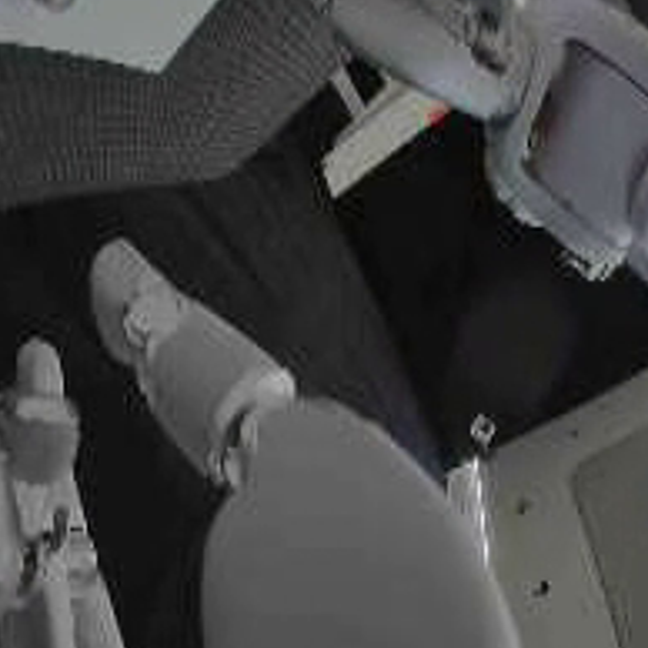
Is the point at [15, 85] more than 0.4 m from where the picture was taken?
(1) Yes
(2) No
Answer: (2) No
